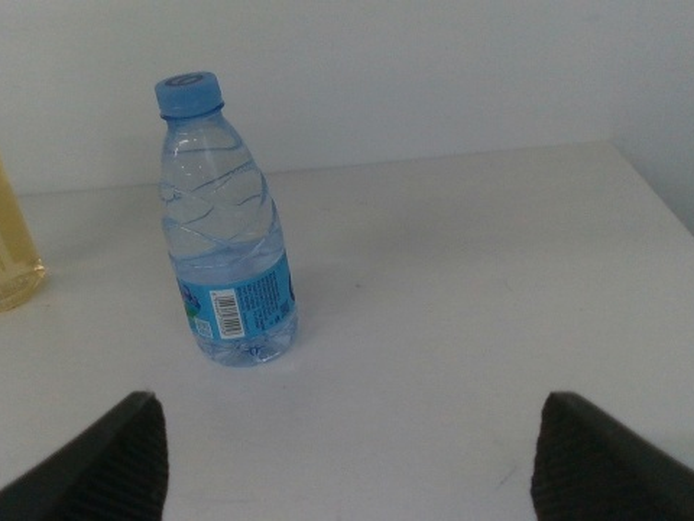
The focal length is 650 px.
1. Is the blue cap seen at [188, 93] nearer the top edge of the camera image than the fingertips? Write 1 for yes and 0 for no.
1
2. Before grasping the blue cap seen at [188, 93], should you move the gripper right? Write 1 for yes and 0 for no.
0
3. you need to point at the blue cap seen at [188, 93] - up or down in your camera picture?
up
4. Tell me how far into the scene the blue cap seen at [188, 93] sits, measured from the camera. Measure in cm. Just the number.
31.4
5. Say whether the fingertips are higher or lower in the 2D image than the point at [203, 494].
higher
